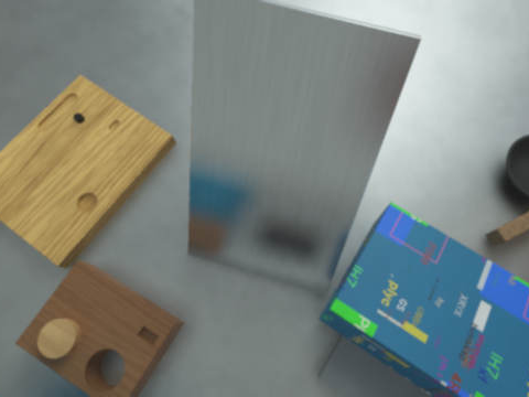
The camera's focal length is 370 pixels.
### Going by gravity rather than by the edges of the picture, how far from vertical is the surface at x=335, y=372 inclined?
90°.

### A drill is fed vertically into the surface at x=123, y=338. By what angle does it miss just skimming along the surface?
90°.

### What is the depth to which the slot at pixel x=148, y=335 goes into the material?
0.6cm.

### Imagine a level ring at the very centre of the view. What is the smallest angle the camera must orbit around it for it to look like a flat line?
71°.

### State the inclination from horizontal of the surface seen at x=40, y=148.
0°.

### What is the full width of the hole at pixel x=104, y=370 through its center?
3.4cm.

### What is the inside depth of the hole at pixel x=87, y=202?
0.7cm.

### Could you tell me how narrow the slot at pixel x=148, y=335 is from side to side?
0.9cm.

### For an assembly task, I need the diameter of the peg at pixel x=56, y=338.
3.1cm.

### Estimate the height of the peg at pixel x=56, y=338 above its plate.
0.9cm.

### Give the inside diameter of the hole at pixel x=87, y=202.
2.1cm.

